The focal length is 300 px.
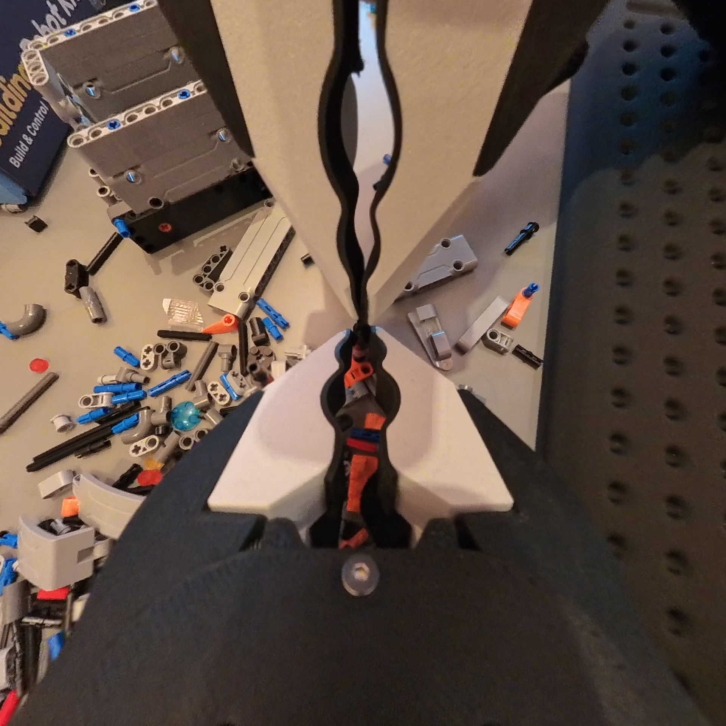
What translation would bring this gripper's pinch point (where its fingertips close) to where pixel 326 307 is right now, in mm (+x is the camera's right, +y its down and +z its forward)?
(-22, -18, 32)

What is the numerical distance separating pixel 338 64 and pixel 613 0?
302 millimetres

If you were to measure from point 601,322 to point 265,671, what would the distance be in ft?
0.615

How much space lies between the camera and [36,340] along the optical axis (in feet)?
0.604

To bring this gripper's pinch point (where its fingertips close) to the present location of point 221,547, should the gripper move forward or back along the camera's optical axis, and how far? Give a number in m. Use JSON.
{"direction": "back", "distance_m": 0.095}

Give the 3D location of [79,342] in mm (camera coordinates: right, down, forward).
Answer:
(-170, -12, 183)

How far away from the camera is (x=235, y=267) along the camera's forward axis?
18.3 cm

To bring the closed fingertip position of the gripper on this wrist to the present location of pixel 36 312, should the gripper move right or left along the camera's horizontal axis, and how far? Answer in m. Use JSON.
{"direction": "left", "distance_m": 0.195}

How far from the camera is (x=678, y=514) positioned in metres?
0.131

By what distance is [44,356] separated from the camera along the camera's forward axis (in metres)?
0.181

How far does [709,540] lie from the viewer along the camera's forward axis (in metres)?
0.128

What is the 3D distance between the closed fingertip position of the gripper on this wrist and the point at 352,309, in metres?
0.037

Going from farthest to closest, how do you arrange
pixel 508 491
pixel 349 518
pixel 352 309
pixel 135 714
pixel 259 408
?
pixel 349 518
pixel 352 309
pixel 259 408
pixel 508 491
pixel 135 714

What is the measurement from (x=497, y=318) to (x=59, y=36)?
25.6cm

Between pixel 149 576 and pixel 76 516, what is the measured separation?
0.511ft

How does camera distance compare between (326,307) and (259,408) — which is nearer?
(259,408)

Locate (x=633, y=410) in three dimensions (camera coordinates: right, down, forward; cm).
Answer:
(12.7, 2.2, 14.3)

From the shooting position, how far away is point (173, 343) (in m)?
0.174

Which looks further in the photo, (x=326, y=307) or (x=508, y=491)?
(x=326, y=307)

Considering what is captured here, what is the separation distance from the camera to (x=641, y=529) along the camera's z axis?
0.428ft

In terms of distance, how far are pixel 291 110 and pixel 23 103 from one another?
255 mm

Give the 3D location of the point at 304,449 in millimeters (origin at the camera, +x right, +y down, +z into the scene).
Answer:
(-15, 21, 75)

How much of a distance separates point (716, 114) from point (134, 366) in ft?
1.237

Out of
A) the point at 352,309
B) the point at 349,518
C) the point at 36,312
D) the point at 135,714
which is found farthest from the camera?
the point at 36,312

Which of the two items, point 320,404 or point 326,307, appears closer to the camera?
point 320,404

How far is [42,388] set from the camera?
0.173 meters

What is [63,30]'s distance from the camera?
0.144 meters
